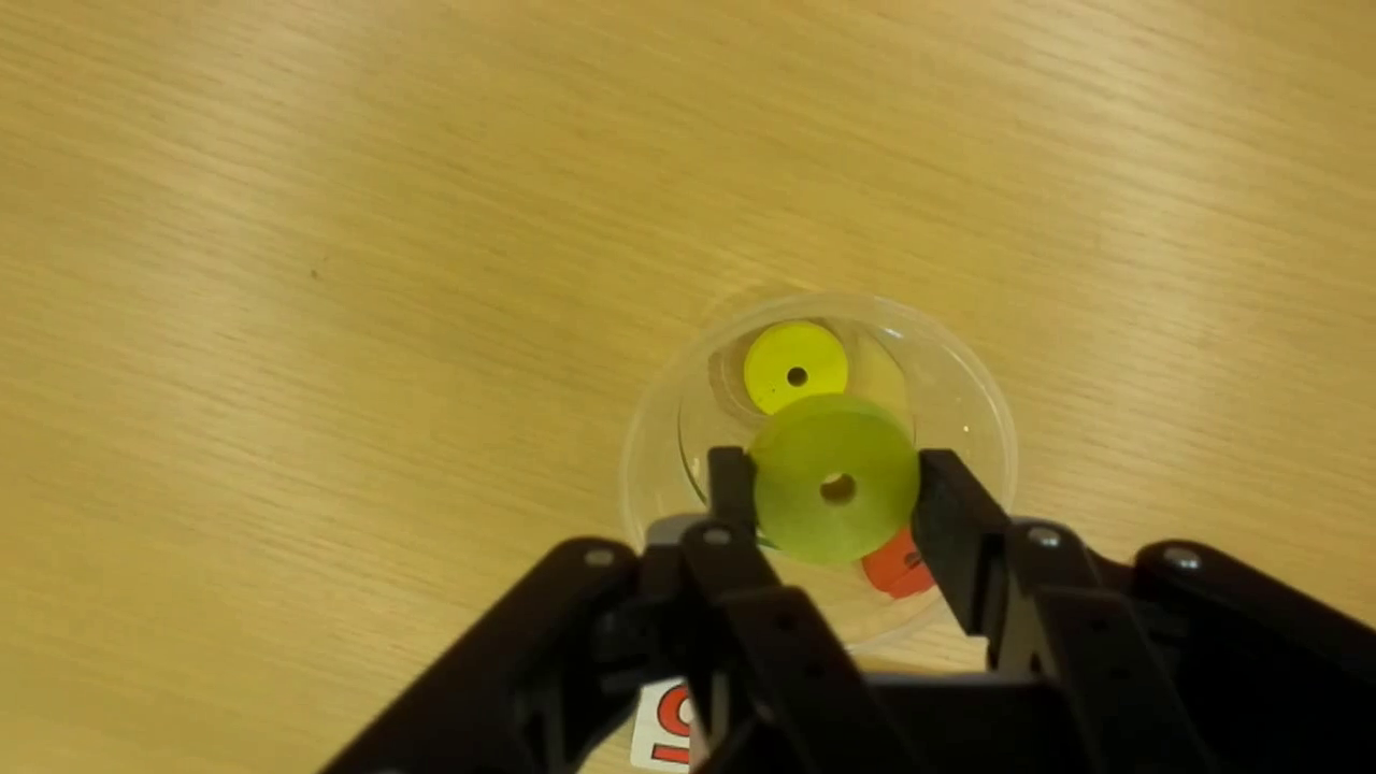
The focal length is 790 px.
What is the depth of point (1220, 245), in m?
0.276
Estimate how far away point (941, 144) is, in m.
0.268
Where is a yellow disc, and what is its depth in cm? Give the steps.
Pixel: (796, 358)
Edges: (744, 379), (843, 347)
Size in pixels = sqrt((843 - 744)**2 + (379 - 347)**2) = 104 px
Real size ~ 3.7 cm
Distance = focal length * real size / size in pixels = 790 * 3.7 / 104 = 28.1 cm
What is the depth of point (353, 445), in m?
0.307
